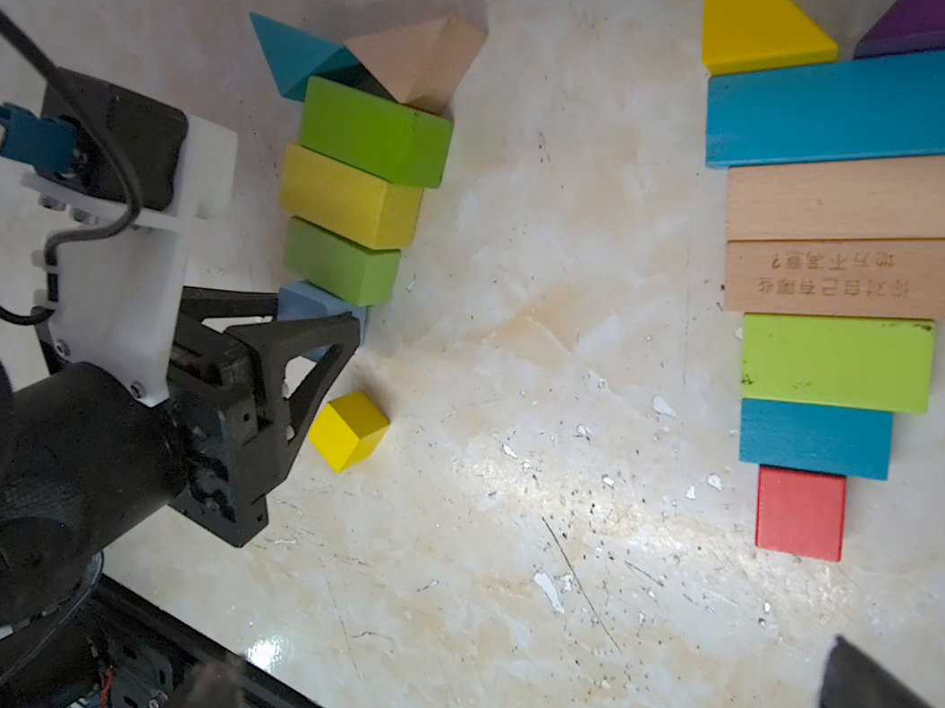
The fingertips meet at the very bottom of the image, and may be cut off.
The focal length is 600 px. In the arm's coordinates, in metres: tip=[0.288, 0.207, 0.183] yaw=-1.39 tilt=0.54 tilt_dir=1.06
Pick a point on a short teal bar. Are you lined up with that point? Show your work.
Short teal bar: at (814, 437)
Going straight down, the gripper lands at: (710, 433)
Offset right in the image ≈ 0.040 m
Offset up in the image ≈ 0.006 m
Image right, in the arm's axes = (cos(yaw), sin(yaw)) = (cos(-1.39), sin(-1.39)) = (0.180, -0.984)
Image up, in the arm's axes = (-sin(yaw), cos(yaw)) = (0.984, 0.180)
Move = offset right · image right + offset up · image up = 0.040 · (0.180, -0.984) + 0.006 · (0.984, 0.180) = (0.013, -0.038) m
Goal = tip + move = (0.288, 0.207) + (0.013, -0.038) = (0.301, 0.169) m
Length of the move = √(0.013² + (-0.038)²) = 0.040 m
Lined up (within 0.02 m)? 0.040 ≥ 0.02, so no
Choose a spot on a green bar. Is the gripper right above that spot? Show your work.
Green bar: at (836, 362)
Going straight down, the gripper lands at: (710, 433)
Offset right in the image ≈ 0.045 m
Offset up in the image ≈ 0.033 m
Image right, in the arm's axes = (cos(yaw), sin(yaw)) = (cos(-1.39), sin(-1.39)) = (0.180, -0.984)
Image up, in the arm's axes = (-sin(yaw), cos(yaw)) = (0.984, 0.180)
Move = offset right · image right + offset up · image up = 0.045 · (0.180, -0.984) + 0.033 · (0.984, 0.180) = (0.041, -0.038) m
Goal = tip + move = (0.288, 0.207) + (0.041, -0.038) = (0.329, 0.169) m
Length of the move = √(0.041² + (-0.038)²) = 0.056 m
Lined up (within 0.02 m)? 0.056 ≥ 0.02, so no
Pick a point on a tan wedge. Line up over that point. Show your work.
Tan wedge: at (417, 58)
Going straight down, the gripper lands at: (710, 433)
Offset right in the image ≈ -0.119 m
Offset up in the image ≈ 0.143 m
Image right, in the arm's axes = (cos(yaw), sin(yaw)) = (cos(-1.39), sin(-1.39)) = (0.180, -0.984)
Image up, in the arm's axes = (-sin(yaw), cos(yaw)) = (0.984, 0.180)
Move = offset right · image right + offset up · image up = -0.119 · (0.180, -0.984) + 0.143 · (0.984, 0.180) = (0.119, 0.143) m
Goal = tip + move = (0.288, 0.207) + (0.119, 0.143) = (0.407, 0.350) m
Length of the move = √(0.119² + 0.143²) = 0.186 m
Already lined up (within 0.02 m)? 0.186 ≥ 0.02, so no
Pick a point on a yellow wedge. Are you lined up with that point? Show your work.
Yellow wedge: at (752, 10)
Going straight down, the gripper lands at: (710, 433)
Offset right in the image ≈ 0.013 m
Offset up in the image ≈ 0.141 m
Image right, in the arm's axes = (cos(yaw), sin(yaw)) = (cos(-1.39), sin(-1.39)) = (0.180, -0.984)
Image up, in the arm's axes = (-sin(yaw), cos(yaw)) = (0.984, 0.180)
Move = offset right · image right + offset up · image up = 0.013 · (0.180, -0.984) + 0.141 · (0.984, 0.180) = (0.141, 0.013) m
Goal = tip + move = (0.288, 0.207) + (0.141, 0.013) = (0.429, 0.220) m
Length of the move = √(0.141² + 0.013²) = 0.142 m
Lined up (within 0.02 m)? 0.142 ≥ 0.02, so no
